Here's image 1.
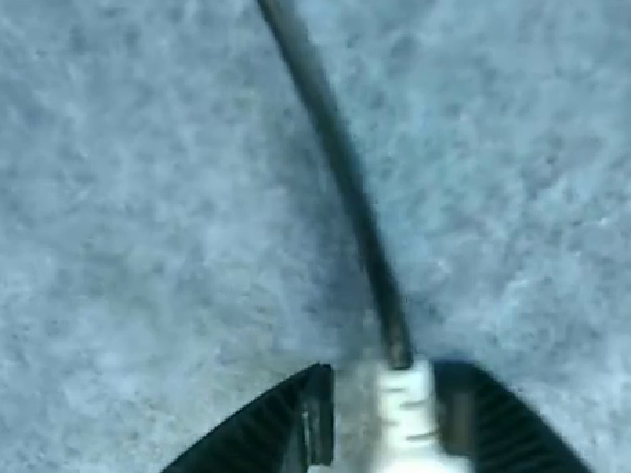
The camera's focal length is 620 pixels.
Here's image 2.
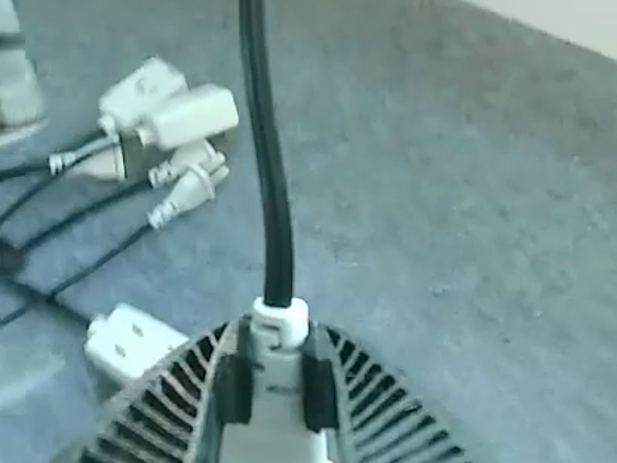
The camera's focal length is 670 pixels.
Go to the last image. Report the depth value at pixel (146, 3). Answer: ~446 mm
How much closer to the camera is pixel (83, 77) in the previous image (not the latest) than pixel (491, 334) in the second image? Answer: 224 mm
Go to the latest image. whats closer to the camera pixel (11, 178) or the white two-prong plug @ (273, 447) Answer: the white two-prong plug @ (273, 447)
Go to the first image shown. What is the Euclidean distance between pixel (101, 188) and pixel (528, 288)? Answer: ~74 mm
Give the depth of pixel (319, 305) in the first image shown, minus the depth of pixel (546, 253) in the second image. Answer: -238 mm
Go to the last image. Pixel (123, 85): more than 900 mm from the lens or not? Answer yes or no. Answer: no
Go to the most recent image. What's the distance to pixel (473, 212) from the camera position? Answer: ~363 mm
